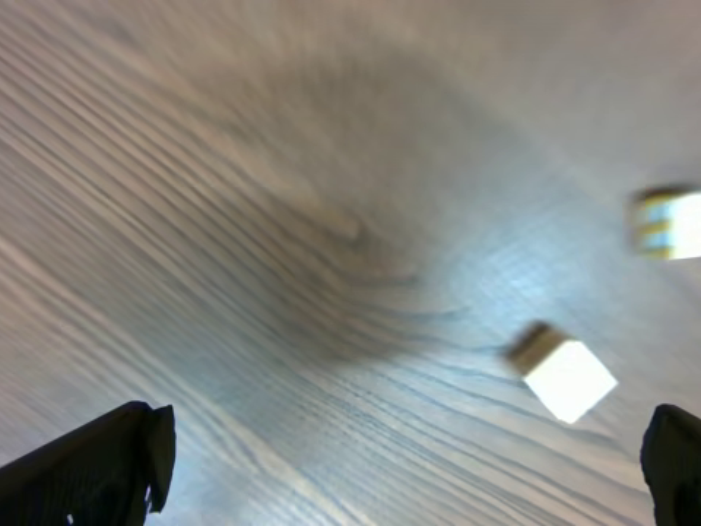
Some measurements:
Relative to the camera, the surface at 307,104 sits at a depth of 25 centimetres.
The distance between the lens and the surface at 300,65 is 25 centimetres.
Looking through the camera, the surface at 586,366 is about 22 centimetres away.
